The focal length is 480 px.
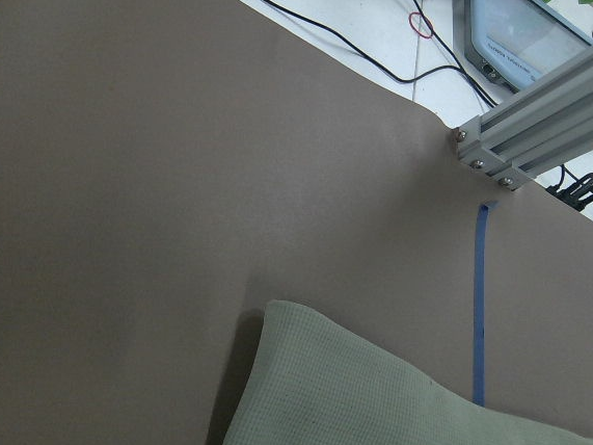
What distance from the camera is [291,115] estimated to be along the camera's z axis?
316mm

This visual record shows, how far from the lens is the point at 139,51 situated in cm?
27.4

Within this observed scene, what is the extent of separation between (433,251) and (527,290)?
97 millimetres

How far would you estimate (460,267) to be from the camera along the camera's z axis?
347mm

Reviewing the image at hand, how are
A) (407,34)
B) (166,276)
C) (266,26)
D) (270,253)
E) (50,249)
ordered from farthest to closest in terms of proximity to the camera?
(407,34), (266,26), (270,253), (166,276), (50,249)

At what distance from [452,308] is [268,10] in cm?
34.9

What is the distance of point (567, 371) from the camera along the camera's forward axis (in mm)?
368

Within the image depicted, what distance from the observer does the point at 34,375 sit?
0.192 m

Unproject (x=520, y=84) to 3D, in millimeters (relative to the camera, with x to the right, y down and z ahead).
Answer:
(300, -184, 651)

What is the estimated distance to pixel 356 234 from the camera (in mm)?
308

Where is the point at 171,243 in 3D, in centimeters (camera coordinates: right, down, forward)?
(-6.3, 1.1, 24.2)

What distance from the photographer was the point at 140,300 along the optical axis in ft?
0.737

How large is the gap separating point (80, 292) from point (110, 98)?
106 millimetres

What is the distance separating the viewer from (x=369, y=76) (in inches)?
21.31

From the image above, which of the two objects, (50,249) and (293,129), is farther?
(293,129)

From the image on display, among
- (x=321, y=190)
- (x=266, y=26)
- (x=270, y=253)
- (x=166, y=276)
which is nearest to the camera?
(x=166, y=276)

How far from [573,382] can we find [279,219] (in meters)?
0.265

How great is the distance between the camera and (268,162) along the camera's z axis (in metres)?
0.293

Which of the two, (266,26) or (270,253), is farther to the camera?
(266,26)

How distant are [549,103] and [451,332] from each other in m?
0.164

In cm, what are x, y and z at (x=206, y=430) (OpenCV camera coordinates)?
(-4.1, 9.5, 22.0)

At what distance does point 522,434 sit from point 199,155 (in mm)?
274
